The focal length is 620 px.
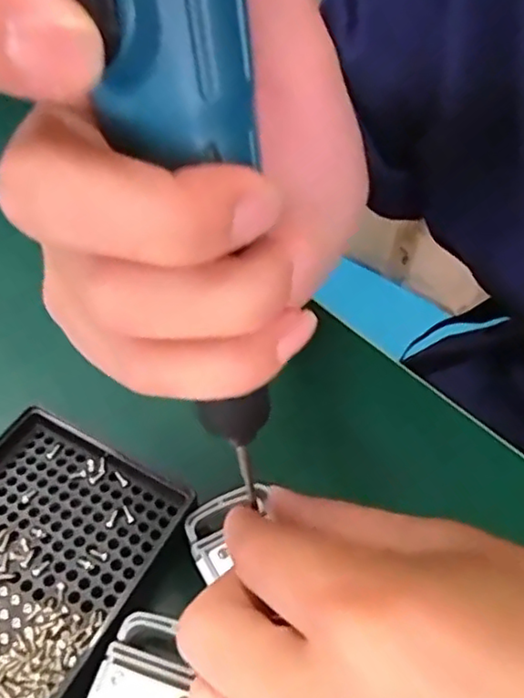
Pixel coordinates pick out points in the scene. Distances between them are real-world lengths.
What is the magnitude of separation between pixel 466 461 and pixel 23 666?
0.209m

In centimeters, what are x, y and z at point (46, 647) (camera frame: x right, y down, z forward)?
(-7.6, 10.4, 20.9)

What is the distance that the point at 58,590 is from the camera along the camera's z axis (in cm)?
22.4

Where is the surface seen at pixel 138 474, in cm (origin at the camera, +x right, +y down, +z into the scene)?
(-5.3, 5.4, 25.9)

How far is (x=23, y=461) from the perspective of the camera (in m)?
0.261

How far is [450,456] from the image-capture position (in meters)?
0.305

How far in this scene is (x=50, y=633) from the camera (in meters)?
0.212

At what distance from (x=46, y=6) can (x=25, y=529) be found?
204 millimetres

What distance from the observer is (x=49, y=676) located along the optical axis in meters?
0.202

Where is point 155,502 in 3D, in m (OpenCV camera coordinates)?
(-0.045, 0.064, 0.252)

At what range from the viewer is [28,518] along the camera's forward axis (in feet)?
0.795

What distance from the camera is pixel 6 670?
20.2 centimetres

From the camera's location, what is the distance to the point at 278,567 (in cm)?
15.3

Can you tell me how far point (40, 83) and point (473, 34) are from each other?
0.234 m

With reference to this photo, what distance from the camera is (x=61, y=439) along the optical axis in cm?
26.8

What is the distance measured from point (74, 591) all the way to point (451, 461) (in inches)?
7.12

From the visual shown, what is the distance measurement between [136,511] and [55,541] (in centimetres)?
3.4

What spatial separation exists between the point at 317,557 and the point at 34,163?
0.357 feet
